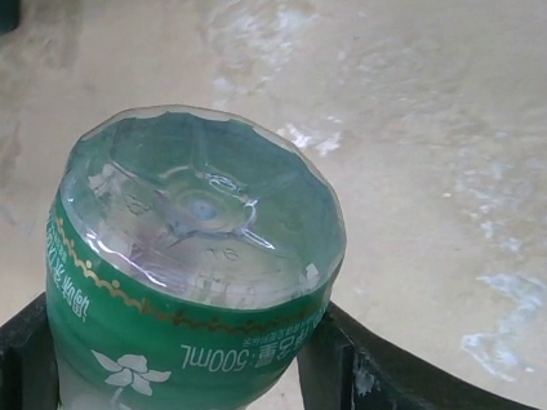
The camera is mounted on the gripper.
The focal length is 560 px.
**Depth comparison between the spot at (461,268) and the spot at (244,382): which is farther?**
The spot at (461,268).

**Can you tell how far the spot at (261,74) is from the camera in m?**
0.389 metres.

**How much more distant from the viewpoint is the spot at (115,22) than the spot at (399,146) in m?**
0.114 metres.

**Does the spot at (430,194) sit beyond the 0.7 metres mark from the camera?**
No.

